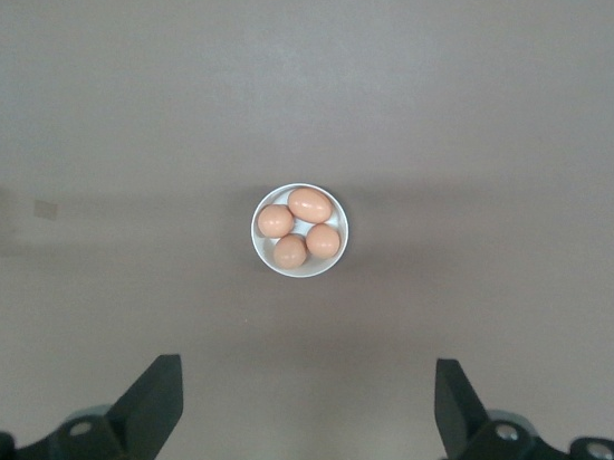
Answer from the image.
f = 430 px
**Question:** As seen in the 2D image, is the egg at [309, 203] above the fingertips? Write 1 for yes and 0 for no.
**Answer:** 1

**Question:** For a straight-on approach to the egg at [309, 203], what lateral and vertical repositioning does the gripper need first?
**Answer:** left by 2.4 centimeters, up by 2.5 centimeters

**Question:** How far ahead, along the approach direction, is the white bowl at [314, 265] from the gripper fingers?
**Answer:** 38.8 centimeters

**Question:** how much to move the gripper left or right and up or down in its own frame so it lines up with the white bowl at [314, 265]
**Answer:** left by 2.0 centimeters, down by 5.5 centimeters

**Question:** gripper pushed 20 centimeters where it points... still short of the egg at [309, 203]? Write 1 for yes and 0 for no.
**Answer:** 1

